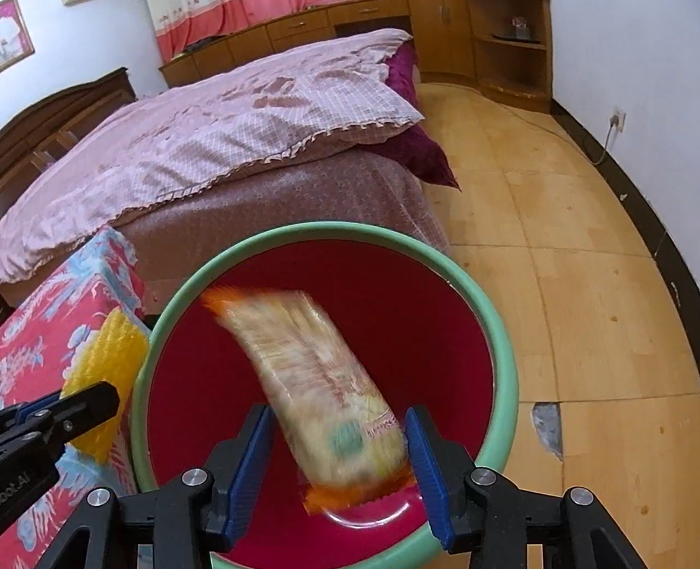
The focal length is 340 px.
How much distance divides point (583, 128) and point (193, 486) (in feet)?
6.126

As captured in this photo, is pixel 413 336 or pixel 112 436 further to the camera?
pixel 413 336

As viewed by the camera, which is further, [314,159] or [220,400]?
[314,159]

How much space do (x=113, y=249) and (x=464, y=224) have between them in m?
0.969

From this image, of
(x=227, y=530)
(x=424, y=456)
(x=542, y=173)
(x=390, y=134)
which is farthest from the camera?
(x=542, y=173)

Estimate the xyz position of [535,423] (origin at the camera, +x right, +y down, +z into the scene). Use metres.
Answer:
(0.390, 0.276, 0.587)

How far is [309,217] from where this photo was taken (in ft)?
1.839

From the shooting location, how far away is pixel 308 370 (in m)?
0.110

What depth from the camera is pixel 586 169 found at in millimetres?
1193

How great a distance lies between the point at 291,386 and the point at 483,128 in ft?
6.023

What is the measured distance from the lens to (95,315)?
0.765 feet

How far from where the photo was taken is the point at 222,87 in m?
1.275

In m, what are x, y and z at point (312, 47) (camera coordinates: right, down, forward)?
(-0.187, -1.277, 1.487)

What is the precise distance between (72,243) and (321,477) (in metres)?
0.967

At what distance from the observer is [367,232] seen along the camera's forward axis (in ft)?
0.792

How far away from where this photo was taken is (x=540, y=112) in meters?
1.673

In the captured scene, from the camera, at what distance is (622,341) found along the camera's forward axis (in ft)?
2.133

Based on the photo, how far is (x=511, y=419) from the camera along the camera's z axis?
12.9 cm

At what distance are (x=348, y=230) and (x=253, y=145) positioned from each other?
40.1 cm

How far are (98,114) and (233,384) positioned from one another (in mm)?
2698

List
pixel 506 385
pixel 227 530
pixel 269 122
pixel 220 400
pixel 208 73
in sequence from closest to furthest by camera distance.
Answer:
pixel 227 530 < pixel 506 385 < pixel 220 400 < pixel 269 122 < pixel 208 73

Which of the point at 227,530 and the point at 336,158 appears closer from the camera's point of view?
the point at 227,530

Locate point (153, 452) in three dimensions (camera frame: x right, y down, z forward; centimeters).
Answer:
(-12.8, 10.5, 17.3)
